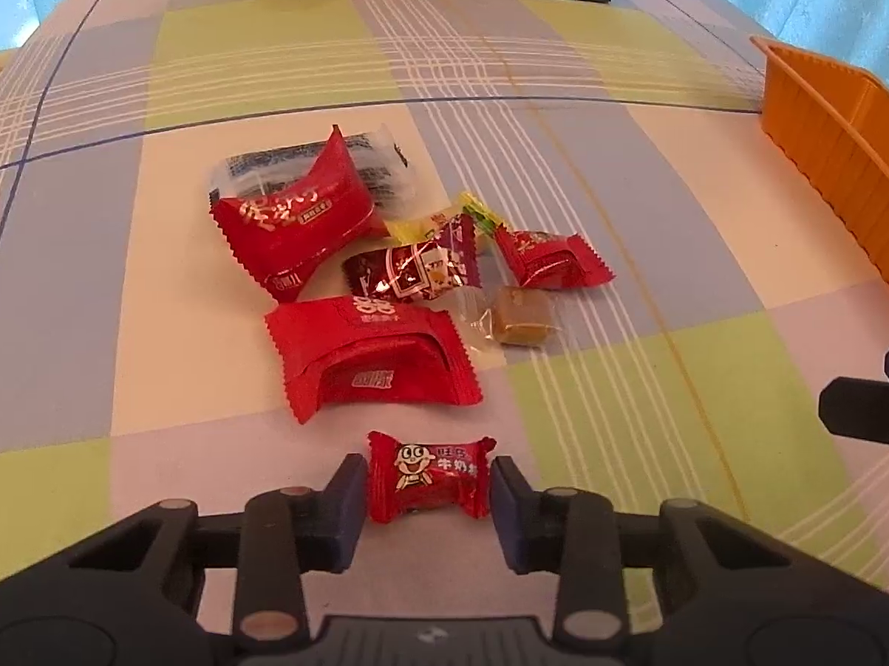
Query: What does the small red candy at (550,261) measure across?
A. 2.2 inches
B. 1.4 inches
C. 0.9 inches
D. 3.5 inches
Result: C
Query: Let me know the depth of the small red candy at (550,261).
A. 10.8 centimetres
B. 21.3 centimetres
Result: B
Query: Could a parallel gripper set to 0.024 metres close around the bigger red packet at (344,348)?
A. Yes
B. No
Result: B
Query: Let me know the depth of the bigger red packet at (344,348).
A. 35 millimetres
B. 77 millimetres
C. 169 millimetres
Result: C
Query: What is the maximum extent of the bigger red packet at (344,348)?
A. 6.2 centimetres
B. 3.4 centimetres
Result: A
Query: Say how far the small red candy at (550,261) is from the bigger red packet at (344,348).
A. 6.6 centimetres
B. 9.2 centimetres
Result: B
